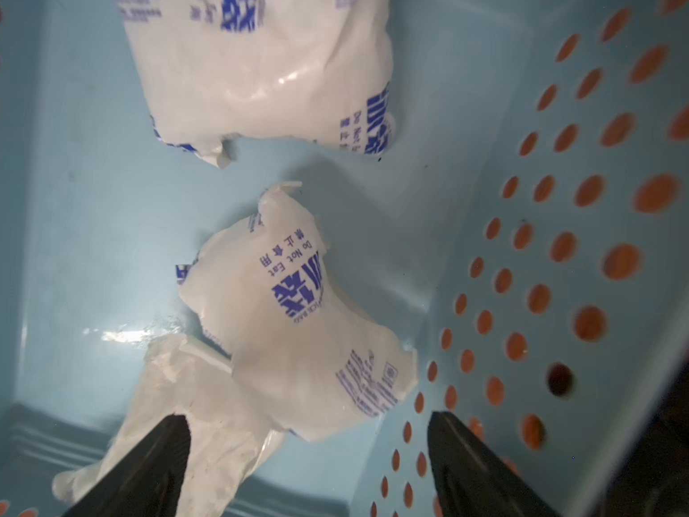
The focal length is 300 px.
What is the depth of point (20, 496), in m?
0.151
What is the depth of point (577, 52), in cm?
9.8
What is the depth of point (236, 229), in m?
0.116
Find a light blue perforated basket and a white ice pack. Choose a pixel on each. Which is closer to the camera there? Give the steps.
Light blue perforated basket: pixel (52, 213), depth ≈ 13.6 cm
White ice pack: pixel (257, 68), depth ≈ 8.7 cm
Depths: 8.7 < 13.6
Closer: white ice pack
